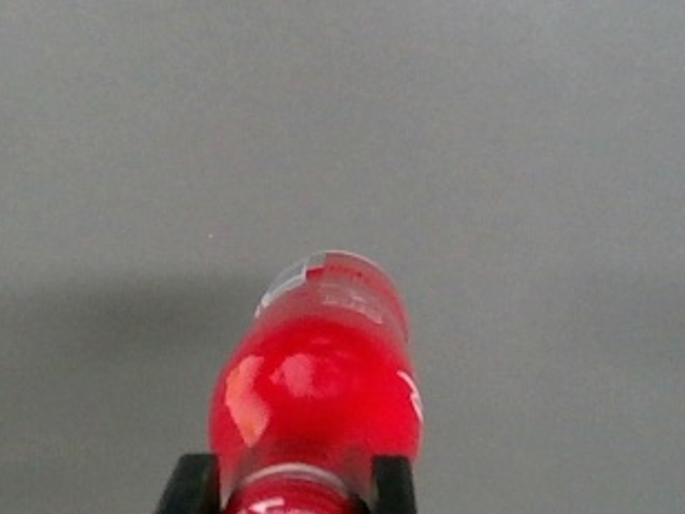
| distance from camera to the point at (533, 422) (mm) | 574 |
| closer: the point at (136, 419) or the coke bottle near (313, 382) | coke bottle near (313, 382) |
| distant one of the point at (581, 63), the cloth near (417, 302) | cloth not found |
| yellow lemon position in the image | no yellow lemon in view |
